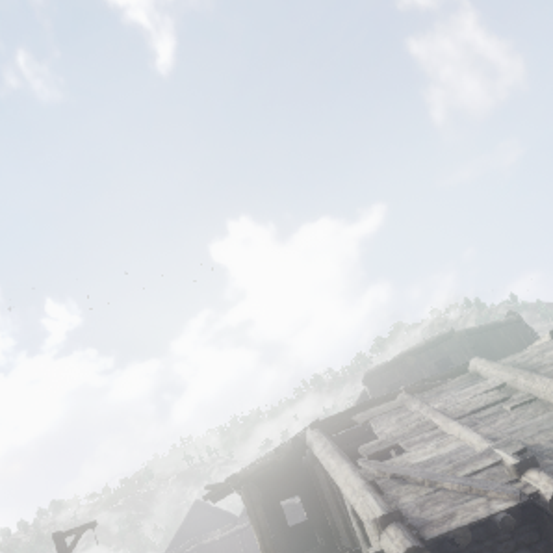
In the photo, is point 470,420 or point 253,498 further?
point 253,498

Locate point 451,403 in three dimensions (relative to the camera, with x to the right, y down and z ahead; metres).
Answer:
(4.03, 3.04, 13.94)

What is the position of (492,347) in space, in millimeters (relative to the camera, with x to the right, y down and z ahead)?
(9618, 3397, 27321)

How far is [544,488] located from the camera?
30.8ft

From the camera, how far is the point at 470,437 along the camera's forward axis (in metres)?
12.0

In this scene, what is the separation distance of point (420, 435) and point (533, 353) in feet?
14.7

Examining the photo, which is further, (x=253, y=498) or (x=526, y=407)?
(x=253, y=498)

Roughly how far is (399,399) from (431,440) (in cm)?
261

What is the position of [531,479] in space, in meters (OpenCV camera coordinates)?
(4.13, 3.38, 9.77)

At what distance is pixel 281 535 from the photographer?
1829cm

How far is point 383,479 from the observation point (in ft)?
37.8

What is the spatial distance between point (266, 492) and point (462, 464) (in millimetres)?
9425

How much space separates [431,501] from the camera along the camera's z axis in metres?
10.2

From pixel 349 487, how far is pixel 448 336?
1570 centimetres

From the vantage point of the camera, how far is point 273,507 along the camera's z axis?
1878cm

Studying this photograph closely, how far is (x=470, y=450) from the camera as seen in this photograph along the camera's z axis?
11628 millimetres

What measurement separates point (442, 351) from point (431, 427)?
44.0 ft

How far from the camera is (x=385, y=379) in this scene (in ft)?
88.2

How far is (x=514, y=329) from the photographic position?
88.8 ft

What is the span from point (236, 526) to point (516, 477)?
32.7 m
